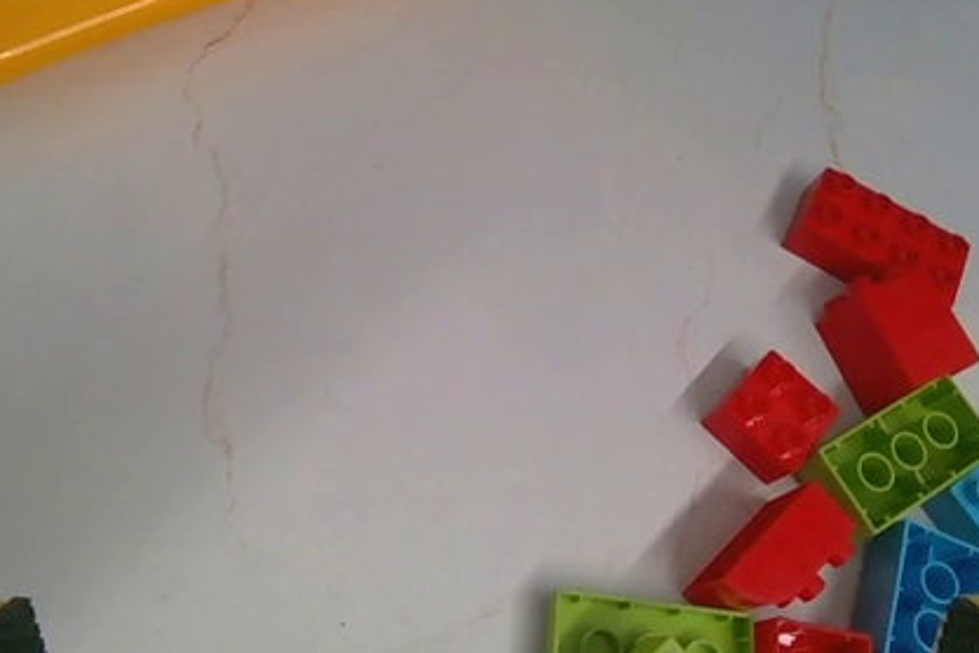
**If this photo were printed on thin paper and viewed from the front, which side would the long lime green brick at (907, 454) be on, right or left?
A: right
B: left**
A: right

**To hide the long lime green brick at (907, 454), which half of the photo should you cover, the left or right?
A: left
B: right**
B: right

